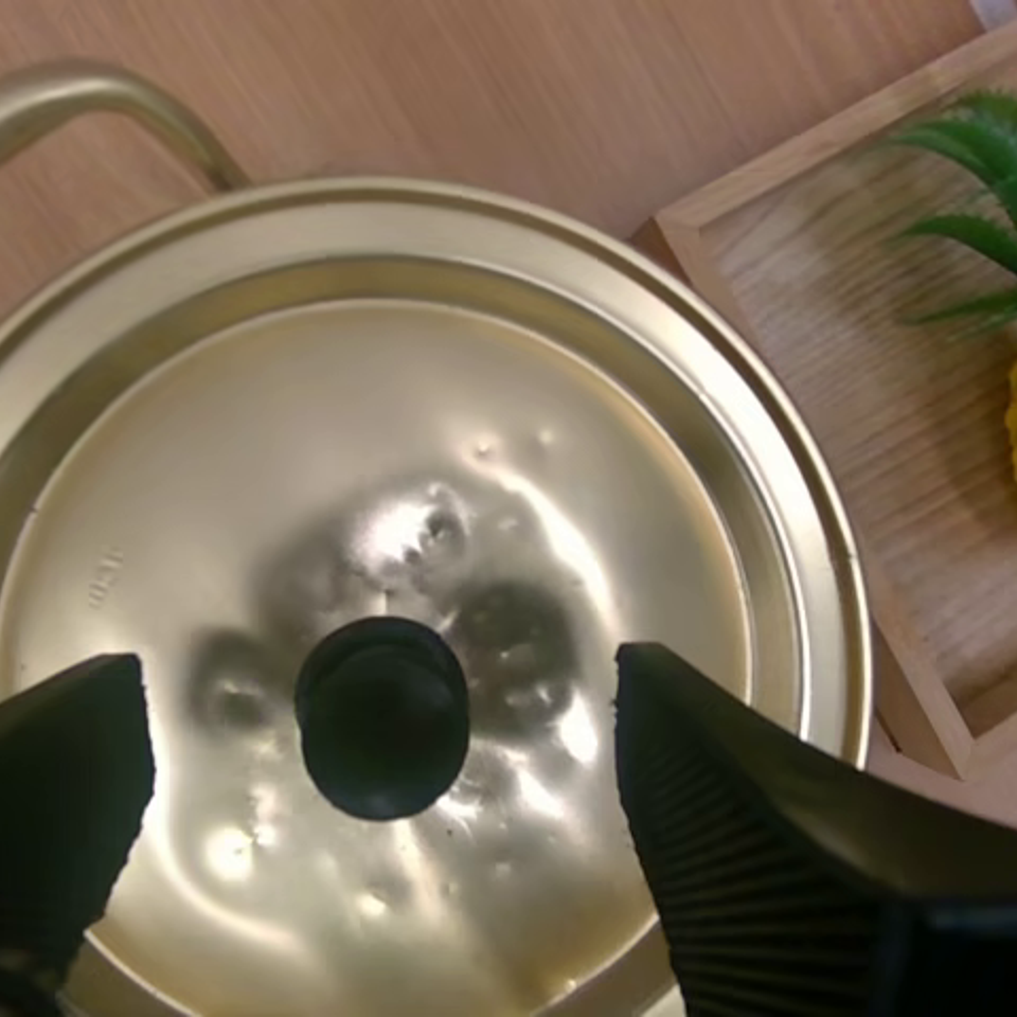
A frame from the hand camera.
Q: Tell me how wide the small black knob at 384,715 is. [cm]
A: roughly 2.4 cm
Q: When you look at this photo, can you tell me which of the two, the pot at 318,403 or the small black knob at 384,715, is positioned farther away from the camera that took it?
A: The pot is more distant.
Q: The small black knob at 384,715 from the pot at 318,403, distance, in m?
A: Around 0.056 m, point to point.
